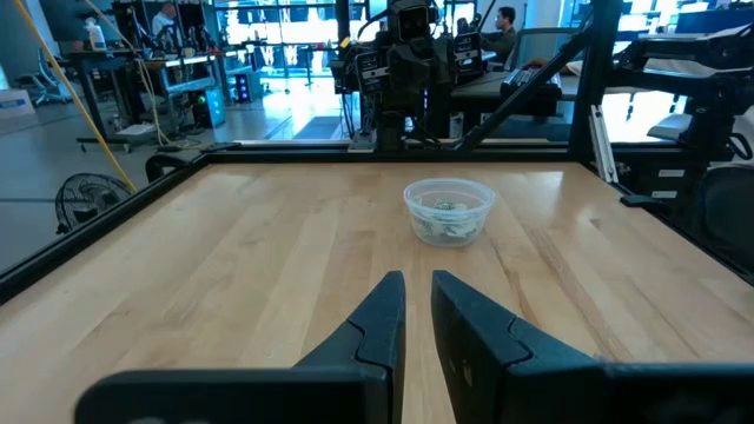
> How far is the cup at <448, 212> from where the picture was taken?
41.4 cm
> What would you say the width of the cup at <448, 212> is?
8.9 cm
